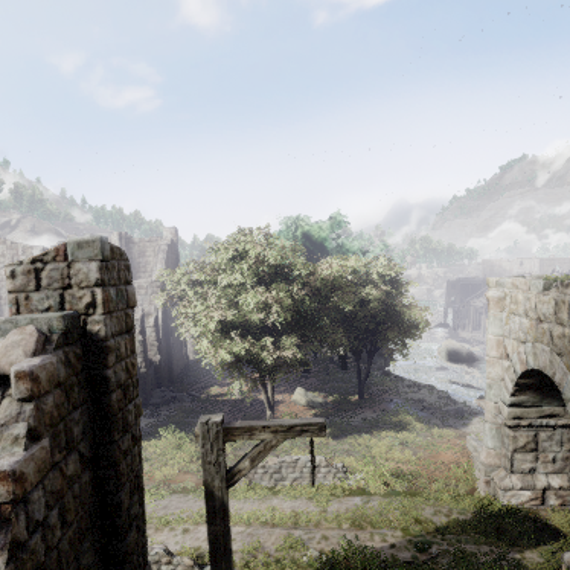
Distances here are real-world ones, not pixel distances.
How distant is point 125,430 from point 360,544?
7.14 meters

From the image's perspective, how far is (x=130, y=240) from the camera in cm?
4743

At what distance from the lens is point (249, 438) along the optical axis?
5651 mm

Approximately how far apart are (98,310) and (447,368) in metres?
52.1

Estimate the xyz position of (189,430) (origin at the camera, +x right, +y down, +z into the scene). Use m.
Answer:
(-4.28, 6.55, 20.69)

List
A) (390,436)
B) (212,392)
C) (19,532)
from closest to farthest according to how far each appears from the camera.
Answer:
(19,532) < (390,436) < (212,392)

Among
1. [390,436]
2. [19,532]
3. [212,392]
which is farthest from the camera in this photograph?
[212,392]

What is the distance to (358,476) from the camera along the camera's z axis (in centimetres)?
1479

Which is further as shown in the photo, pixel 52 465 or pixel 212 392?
pixel 212 392

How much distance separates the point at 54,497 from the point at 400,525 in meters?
9.78

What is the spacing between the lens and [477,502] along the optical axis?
42.6 feet

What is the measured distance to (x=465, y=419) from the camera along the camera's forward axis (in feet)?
77.1

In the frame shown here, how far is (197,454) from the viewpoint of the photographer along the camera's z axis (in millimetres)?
17810

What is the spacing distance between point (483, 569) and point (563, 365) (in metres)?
4.43

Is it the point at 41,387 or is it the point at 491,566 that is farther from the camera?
the point at 491,566

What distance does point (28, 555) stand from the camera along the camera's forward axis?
4.12 m

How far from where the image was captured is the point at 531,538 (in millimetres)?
11390

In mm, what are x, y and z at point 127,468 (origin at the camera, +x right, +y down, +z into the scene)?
(-2348, 2737, 6719)

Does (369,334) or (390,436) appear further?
(369,334)

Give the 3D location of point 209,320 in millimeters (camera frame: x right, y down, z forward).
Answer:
(-2960, 1479, 18567)

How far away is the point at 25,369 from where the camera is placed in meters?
4.68

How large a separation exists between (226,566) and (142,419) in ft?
66.1

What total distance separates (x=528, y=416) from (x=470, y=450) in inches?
224
